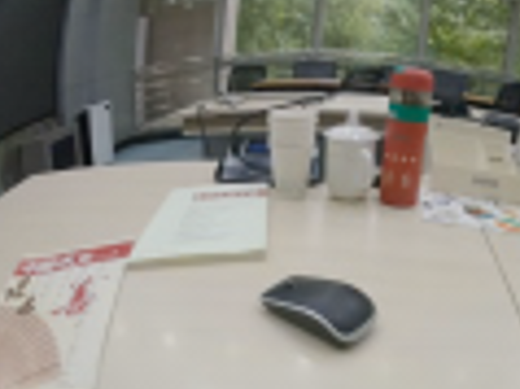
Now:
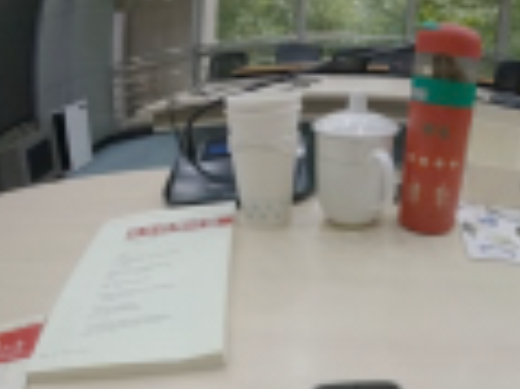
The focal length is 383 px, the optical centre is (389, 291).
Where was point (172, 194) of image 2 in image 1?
[222, 175]
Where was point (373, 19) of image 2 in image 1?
[389, 36]
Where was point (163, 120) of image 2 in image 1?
[193, 125]
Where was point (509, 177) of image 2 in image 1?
[462, 173]
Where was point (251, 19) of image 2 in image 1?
[269, 31]
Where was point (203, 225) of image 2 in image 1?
[247, 194]
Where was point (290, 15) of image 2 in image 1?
[308, 28]
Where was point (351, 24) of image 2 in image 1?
[368, 40]
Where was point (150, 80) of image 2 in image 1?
[171, 86]
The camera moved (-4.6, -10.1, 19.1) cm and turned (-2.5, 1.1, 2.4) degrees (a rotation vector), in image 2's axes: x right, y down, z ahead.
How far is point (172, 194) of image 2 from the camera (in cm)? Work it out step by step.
In image 1: (222, 175)
Lens distortion: too large to triangulate
Depth: about 42.6 cm
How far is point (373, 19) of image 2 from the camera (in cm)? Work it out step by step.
In image 1: (389, 36)
Lens distortion: too large to triangulate
Depth: about 405.1 cm
